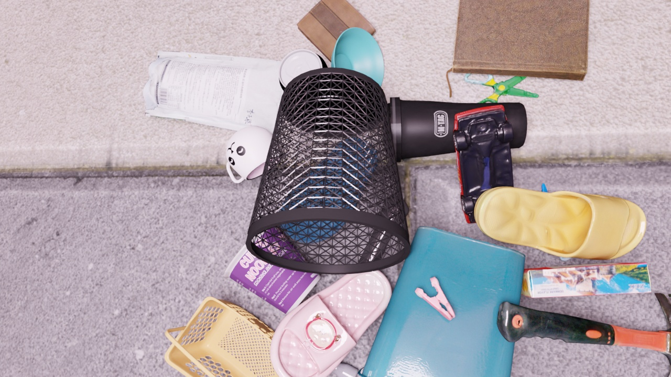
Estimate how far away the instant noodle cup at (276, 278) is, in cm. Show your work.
Edge pixels: (237, 252), (306, 296)
True size parallel to the image plane ≈ 13.5 cm
Size in the image = √((306 - 237)² + (296 - 252)²) = 82 px
Focal length ≈ 480 px
Distance from the camera = focal length · true size / size in the image = 480 · 13.5 / 82 = 79.0 cm
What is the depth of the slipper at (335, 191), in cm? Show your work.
Edge pixels: (371, 146), (290, 238)
True size parallel to the image plane ≈ 20.8 cm
Size in the image = √((371 - 290)² + (238 - 146)²) = 123 px
Distance from the camera = focal length · true size / size in the image = 480 · 20.8 / 123 = 81.2 cm
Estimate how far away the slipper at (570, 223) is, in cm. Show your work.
Edge pixels: (473, 214), (646, 228)
True size parallel to the image plane ≈ 25.0 cm
Size in the image = √((646 - 473)² + (228 - 214)²) = 174 px
Distance from the camera = focal length · true size / size in the image = 480 · 25.0 / 174 = 69.0 cm
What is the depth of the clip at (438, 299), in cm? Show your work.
Edge pixels: (429, 279), (455, 314)
True size parallel to the image plane ≈ 5.4 cm
Size in the image = √((455 - 429)² + (314 - 279)²) = 44 px
Distance from the camera = focal length · true size / size in the image = 480 · 5.4 / 44 = 58.9 cm
